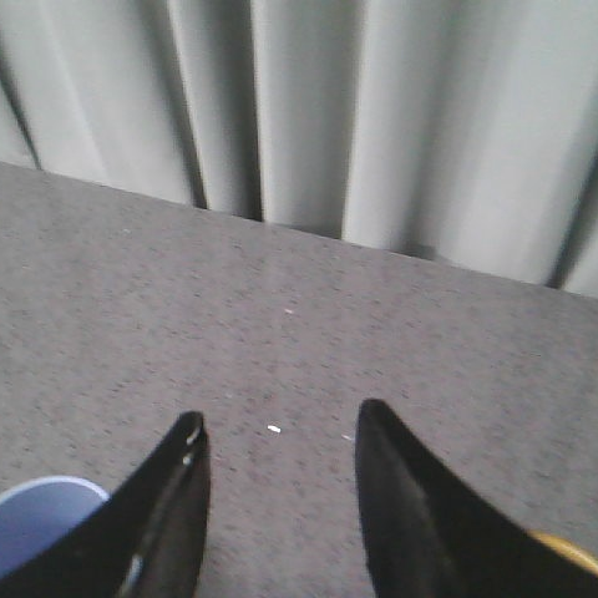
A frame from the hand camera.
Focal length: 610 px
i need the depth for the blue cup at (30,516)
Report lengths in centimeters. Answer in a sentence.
It's about 30.0 centimeters away.
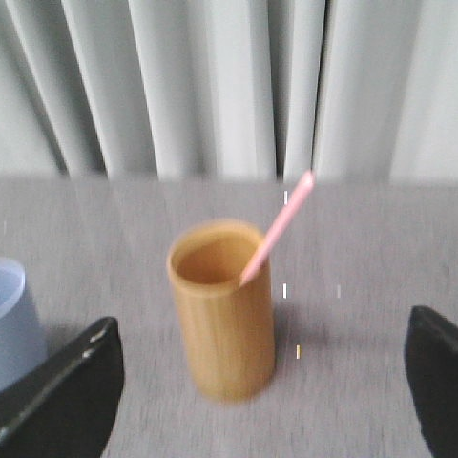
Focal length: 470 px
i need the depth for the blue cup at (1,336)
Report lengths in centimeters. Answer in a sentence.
It's about 36.7 centimeters away.
